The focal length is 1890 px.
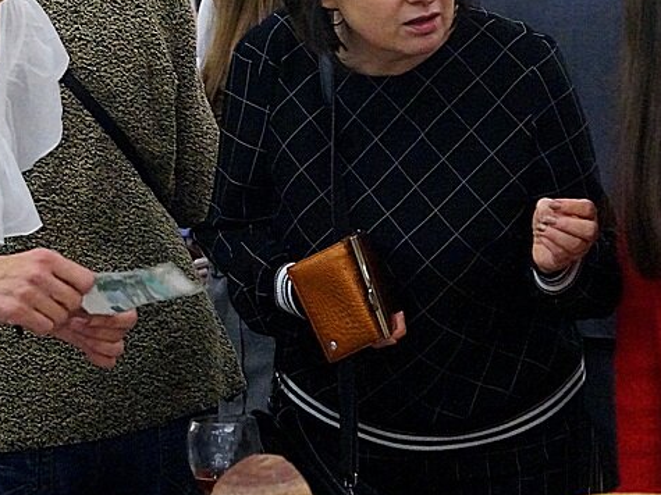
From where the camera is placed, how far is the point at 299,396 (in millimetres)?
2663

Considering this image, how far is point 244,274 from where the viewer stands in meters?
2.62

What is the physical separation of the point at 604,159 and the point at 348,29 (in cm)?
65

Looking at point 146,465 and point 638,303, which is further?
point 146,465

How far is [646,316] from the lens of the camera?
2.32 meters

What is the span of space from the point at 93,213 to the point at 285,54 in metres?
0.35

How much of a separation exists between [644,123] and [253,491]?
0.83 metres

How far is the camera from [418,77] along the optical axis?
2.55m

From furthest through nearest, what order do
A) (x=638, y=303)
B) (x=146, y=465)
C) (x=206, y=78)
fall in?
(x=206, y=78)
(x=146, y=465)
(x=638, y=303)

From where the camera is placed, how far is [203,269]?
3154 mm

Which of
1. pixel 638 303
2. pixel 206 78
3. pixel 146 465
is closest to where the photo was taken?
pixel 638 303

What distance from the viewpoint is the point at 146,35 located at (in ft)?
9.04

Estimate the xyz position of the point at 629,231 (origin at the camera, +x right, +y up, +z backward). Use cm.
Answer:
(36, 2, -225)

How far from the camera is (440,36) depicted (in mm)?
2505

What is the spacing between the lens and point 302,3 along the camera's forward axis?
262 cm

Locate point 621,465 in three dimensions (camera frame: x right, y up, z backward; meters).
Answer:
(0.36, -0.27, -2.34)

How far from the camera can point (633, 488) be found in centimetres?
231

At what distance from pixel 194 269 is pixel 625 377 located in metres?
0.82

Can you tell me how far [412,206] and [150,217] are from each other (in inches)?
17.0

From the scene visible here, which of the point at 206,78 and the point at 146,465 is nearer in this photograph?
the point at 146,465

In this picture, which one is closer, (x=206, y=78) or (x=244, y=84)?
(x=244, y=84)

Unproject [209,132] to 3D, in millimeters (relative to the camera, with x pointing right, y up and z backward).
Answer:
(-183, 175, -2885)

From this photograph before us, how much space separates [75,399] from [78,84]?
44 centimetres
